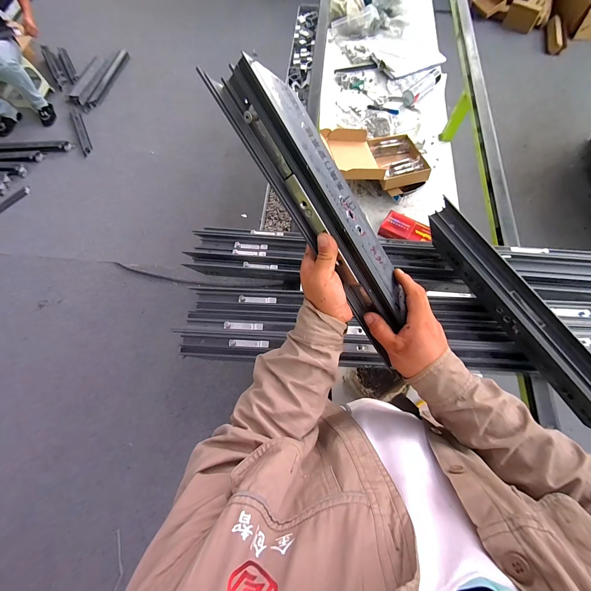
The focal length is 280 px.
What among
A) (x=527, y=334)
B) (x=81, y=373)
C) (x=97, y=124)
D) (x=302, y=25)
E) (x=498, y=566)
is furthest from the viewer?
(x=97, y=124)

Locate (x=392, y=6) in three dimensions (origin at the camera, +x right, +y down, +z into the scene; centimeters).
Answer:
(51.0, -152.4, 147.7)

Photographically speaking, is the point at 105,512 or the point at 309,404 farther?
the point at 105,512

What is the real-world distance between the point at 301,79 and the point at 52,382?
75.61 inches

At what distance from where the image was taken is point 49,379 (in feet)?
4.975

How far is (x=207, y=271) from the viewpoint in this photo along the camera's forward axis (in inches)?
27.98

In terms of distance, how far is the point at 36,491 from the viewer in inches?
51.35

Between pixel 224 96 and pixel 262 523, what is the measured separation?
0.426m

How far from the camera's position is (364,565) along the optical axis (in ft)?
0.626

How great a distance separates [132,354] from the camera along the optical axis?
157.0 cm

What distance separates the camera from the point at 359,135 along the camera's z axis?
1.121 meters

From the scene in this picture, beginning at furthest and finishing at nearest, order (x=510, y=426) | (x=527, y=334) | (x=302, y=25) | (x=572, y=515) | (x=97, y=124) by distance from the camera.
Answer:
(x=97, y=124), (x=302, y=25), (x=527, y=334), (x=510, y=426), (x=572, y=515)

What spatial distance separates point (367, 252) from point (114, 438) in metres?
1.640

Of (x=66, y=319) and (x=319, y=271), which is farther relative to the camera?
(x=66, y=319)

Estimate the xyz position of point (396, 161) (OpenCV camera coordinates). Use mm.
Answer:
(376, -501, 1046)

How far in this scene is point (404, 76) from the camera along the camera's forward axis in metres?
1.318

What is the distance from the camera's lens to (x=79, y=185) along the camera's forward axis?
2.012m

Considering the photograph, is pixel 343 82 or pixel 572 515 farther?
pixel 343 82

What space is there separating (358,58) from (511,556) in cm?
178.7

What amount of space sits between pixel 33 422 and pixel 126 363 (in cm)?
50.7

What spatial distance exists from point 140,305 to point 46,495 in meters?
0.962

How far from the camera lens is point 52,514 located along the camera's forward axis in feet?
4.141

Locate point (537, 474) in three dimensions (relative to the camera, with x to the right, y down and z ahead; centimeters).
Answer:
(26.4, 19.5, 30.6)
